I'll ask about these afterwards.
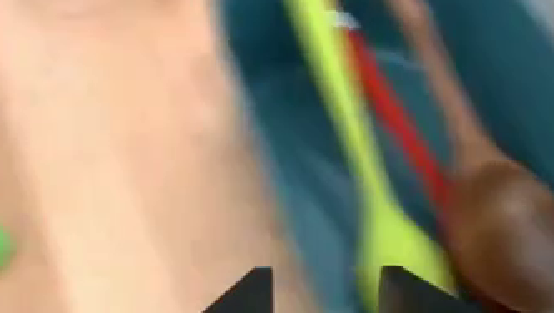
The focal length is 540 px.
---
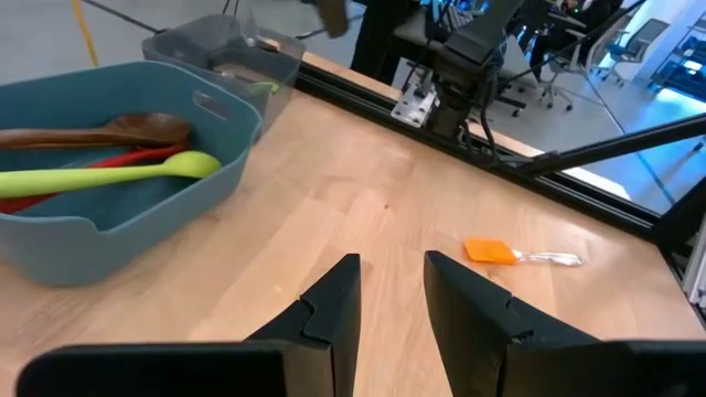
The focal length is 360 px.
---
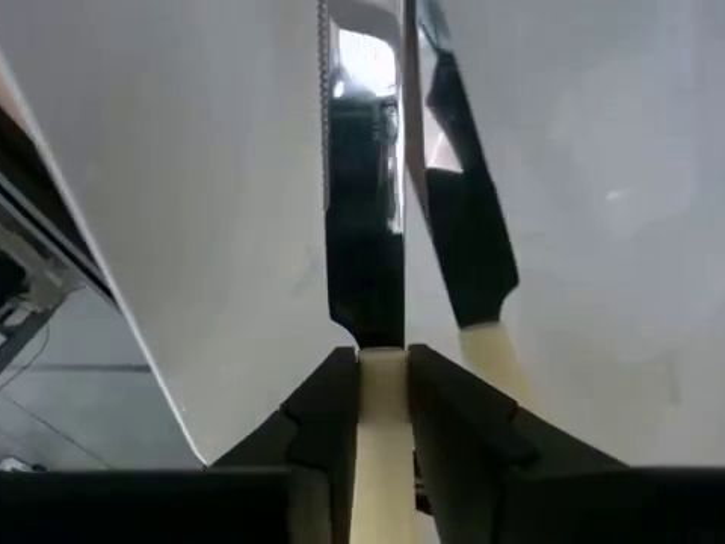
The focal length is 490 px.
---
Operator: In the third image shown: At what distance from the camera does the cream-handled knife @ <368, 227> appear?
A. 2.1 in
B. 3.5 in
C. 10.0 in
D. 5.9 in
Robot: B.
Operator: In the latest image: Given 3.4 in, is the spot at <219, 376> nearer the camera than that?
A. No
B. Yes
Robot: A.
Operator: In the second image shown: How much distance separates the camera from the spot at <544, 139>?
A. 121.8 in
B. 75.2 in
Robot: A.
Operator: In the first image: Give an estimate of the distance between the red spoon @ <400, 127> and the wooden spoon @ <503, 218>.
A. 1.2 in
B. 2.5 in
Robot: B.
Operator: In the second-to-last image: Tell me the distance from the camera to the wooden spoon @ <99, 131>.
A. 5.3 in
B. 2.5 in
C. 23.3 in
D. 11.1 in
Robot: D.
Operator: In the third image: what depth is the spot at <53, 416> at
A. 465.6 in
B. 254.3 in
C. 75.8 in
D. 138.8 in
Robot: D.
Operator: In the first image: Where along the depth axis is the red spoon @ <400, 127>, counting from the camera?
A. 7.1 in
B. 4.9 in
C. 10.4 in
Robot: C.
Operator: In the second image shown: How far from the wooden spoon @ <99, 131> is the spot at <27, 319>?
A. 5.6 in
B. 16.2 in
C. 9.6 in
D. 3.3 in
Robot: A.
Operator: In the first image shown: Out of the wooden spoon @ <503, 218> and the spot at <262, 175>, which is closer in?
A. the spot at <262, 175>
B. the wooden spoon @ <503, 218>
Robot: B.
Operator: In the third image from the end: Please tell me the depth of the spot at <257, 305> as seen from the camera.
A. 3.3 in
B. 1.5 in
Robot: A.
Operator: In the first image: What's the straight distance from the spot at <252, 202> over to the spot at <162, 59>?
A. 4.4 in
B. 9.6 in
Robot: A.
